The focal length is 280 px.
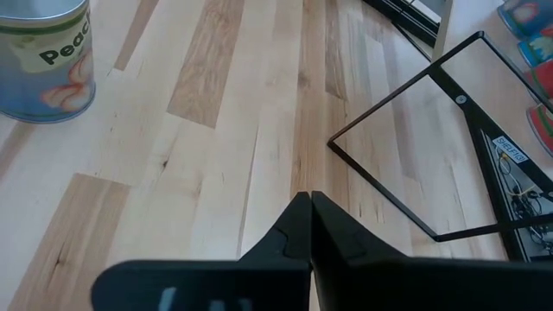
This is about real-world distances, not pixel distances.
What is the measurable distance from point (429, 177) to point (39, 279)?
1.491ft

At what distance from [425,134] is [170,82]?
0.404m

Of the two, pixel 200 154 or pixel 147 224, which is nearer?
pixel 147 224

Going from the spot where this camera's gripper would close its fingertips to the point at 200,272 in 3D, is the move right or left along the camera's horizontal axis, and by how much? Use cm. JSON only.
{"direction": "left", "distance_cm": 2.0}

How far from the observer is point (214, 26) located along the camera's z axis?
32.9cm

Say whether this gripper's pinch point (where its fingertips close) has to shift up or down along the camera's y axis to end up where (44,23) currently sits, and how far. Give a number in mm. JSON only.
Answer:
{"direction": "up", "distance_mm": 84}

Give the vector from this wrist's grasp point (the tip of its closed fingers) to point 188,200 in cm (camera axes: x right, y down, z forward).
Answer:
(-8.6, 1.8, 12.4)

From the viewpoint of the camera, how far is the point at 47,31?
0.142 metres

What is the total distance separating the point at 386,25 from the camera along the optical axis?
1.860 ft

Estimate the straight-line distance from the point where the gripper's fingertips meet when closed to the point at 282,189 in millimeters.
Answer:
174

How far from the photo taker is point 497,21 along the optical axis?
0.397m

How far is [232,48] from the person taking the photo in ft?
1.079

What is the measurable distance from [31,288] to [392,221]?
0.338m

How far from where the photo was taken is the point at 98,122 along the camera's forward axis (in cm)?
22.3

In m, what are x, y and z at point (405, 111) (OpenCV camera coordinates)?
(0.210, -0.077, 0.466)

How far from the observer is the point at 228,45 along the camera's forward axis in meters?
0.328

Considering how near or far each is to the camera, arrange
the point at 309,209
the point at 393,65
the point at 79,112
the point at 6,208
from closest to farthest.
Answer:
1. the point at 309,209
2. the point at 6,208
3. the point at 79,112
4. the point at 393,65

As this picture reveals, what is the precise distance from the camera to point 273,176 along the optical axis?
0.284m

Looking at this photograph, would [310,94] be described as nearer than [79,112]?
No

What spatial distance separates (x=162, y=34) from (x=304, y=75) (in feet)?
0.581

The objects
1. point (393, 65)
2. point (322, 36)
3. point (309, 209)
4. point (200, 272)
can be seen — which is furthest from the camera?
point (393, 65)

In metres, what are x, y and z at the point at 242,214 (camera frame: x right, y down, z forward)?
(-0.033, 0.051, 0.251)

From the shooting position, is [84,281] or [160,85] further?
[160,85]

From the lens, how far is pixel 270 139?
301 mm

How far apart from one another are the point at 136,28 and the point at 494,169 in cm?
59.9

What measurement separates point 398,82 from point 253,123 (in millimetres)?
324

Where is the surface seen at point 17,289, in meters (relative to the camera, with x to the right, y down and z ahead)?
(-0.153, 0.078, 0.164)
